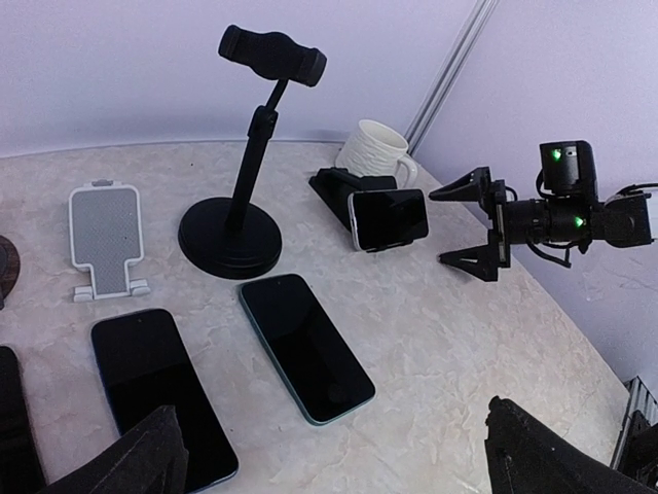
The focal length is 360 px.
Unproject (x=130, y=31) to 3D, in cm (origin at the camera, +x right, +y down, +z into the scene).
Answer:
(-24.7, -26.7, 34.6)

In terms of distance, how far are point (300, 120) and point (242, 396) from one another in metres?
0.497

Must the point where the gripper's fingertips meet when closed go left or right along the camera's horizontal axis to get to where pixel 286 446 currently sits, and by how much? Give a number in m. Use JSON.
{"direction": "left", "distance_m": 0.034}

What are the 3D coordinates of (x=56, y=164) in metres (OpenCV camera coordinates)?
(-0.338, -0.103, 0.351)

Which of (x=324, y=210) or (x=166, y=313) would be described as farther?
(x=324, y=210)

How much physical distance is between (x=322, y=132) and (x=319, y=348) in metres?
0.472

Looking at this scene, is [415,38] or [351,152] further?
[415,38]

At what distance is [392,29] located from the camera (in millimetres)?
569

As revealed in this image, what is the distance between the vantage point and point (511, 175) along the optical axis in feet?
2.225

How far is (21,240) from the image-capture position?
26.4cm

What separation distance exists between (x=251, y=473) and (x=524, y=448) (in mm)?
212

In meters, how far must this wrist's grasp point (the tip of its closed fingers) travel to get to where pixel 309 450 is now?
0.186

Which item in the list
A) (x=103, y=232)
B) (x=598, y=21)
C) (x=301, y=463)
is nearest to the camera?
(x=301, y=463)

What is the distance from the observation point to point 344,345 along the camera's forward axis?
32.7 centimetres

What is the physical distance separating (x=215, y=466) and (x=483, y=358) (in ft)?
1.055

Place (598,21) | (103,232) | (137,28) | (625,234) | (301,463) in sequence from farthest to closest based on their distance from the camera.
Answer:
(598,21), (137,28), (625,234), (103,232), (301,463)

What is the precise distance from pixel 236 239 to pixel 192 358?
0.450 ft

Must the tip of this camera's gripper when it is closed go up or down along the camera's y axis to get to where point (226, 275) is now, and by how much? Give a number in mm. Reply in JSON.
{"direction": "up", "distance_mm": 24}

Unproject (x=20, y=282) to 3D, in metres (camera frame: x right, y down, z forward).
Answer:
(-0.273, 0.031, 0.237)

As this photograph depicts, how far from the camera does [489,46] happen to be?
2.119 feet

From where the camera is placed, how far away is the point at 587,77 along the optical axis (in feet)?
1.658

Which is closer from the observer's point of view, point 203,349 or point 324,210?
point 203,349

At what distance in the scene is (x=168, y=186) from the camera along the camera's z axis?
15.87 inches

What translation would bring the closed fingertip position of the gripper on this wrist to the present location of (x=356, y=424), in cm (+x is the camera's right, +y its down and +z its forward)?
(2.1, 9.7, 18.4)

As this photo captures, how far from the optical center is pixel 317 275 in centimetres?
39.4

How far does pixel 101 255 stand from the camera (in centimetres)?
26.5

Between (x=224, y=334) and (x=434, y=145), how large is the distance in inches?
27.25
